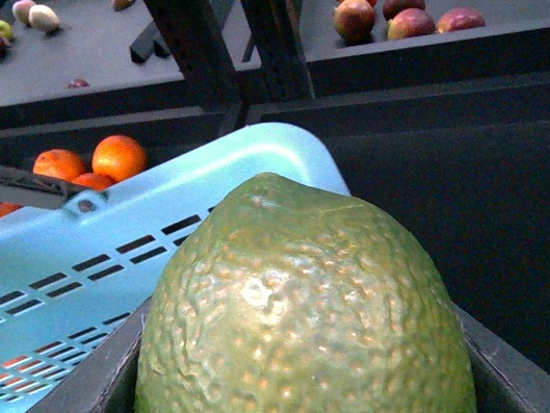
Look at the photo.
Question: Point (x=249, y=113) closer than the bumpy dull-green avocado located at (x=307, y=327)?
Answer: No

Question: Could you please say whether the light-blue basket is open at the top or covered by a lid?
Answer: The light-blue basket is open at the top.

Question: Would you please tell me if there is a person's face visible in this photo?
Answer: No, there isn't.

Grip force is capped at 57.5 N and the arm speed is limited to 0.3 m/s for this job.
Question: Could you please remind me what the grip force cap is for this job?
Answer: 57.5 N

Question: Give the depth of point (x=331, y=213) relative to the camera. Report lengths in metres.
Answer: 0.073

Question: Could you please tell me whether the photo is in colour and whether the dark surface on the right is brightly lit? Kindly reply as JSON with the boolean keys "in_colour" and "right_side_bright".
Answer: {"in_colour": true, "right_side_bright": false}

